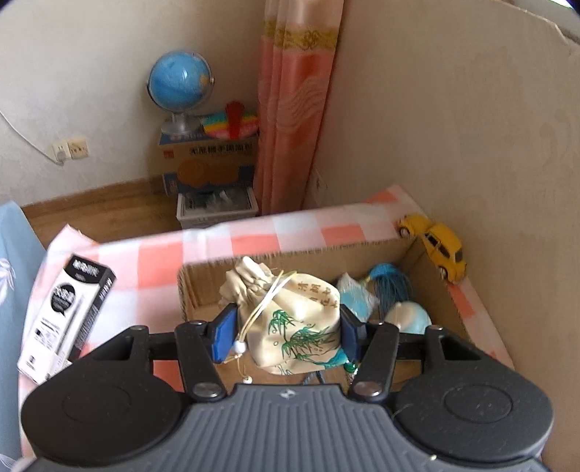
relative depth the yellow toy car seen at (435, 246) wrt the cream drawstring pouch seen at (290, 321): 19.2 cm
relative depth the open cardboard box seen at (364, 251) wrt the pale blue pouch seen at (409, 315): 3.4 cm
relative depth the point at (346, 130) wrt the point at (361, 216): 22.9 cm
relative depth the point at (417, 115) wrt the blue tassel seen at (390, 284): 10.5 cm
relative depth the point at (110, 160) wrt the point at (424, 210): 52.9 cm
relative depth the point at (325, 189) wrt the point at (71, 234): 43.4 cm
